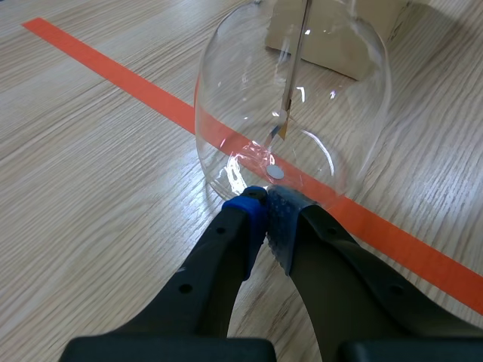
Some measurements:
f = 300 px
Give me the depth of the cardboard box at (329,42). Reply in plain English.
It's about 24 cm away.
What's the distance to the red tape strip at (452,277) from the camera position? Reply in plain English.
I'd say 15 cm.
